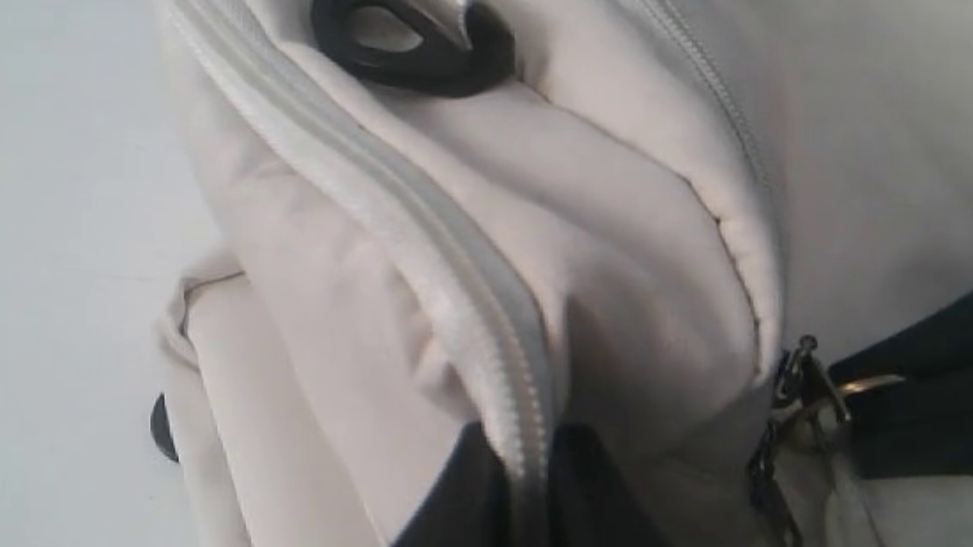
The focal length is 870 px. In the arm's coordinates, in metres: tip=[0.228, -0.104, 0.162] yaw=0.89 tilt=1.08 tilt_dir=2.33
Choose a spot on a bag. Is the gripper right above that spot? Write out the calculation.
Bag: pixel (625, 225)
Spot straight below the gripper: (530, 487)
Error right in the picture ~ 0.012 m
Error up in the picture ~ 0.036 m
Picture right, in the arm's axes = (cos(yaw), sin(yaw)) = (cos(0.89), sin(0.89)) = (0.629, 0.777)
Picture up, in the arm's axes = (-sin(yaw), cos(yaw)) = (-0.777, 0.629)
Move = error right * picture right + error up * picture up = 0.012 * (0.629, 0.777) + 0.036 * (-0.777, 0.629) = (-0.020, 0.032) m
Target = tip + move = (0.228, -0.104) + (-0.020, 0.032) = (0.208, -0.072) m
Length of the move = sqrt((-0.020)**2 + 0.032**2) = 0.038 m
Lined up (within 0.02 m)? 0.038 >= 0.02, so no
